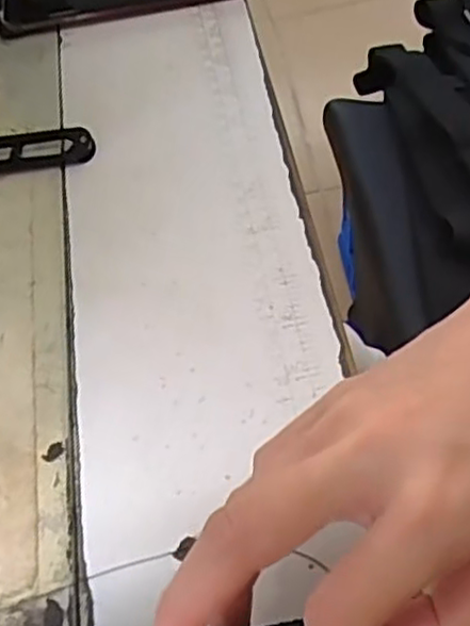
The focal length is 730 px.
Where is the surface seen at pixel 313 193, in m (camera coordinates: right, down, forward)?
(0.145, -0.220, 1.311)

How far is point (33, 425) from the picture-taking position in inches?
12.20

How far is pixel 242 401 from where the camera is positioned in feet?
1.000

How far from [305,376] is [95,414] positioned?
0.088m

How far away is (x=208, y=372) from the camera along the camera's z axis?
1.028 ft

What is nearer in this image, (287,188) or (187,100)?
(287,188)

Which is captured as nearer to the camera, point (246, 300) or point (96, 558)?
point (96, 558)

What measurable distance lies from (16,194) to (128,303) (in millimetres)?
93

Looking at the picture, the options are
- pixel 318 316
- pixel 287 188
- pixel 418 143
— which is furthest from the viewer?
pixel 418 143

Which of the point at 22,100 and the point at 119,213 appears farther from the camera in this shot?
the point at 22,100

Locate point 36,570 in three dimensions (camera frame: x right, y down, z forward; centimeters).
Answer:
(-7.2, 9.4, 28.0)

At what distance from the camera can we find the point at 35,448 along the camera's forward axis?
1.001ft

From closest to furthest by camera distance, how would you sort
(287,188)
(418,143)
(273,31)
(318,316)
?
(318,316), (287,188), (418,143), (273,31)

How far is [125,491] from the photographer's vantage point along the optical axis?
11.51 inches

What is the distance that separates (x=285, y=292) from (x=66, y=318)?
0.099 meters

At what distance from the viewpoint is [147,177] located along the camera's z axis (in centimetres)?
37.4

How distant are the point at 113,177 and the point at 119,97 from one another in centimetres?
5.3

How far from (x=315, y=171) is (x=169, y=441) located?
1.061 metres

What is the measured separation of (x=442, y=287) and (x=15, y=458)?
616mm

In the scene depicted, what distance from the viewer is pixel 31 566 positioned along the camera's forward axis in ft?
0.922

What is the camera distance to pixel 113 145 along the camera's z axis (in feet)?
1.257

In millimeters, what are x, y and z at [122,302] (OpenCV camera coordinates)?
(-51, -5, 337)

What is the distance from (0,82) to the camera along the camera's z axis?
0.421m
